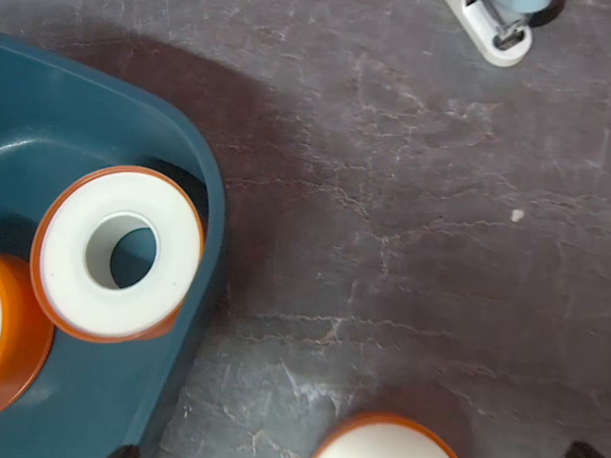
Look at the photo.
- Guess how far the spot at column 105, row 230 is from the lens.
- Approx. 200 millimetres
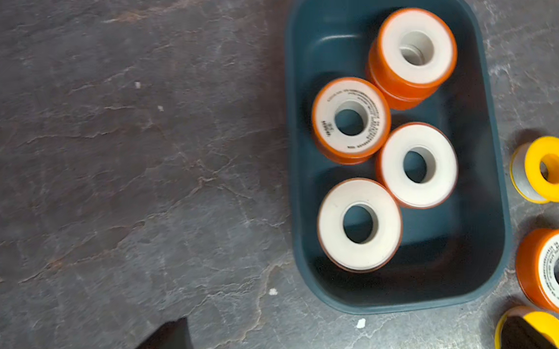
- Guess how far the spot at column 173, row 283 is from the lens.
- Approx. 300 millimetres
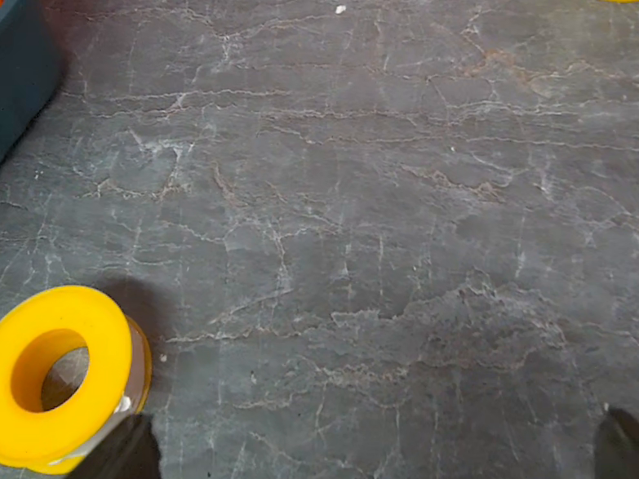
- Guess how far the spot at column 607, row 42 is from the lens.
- Approx. 291 millimetres
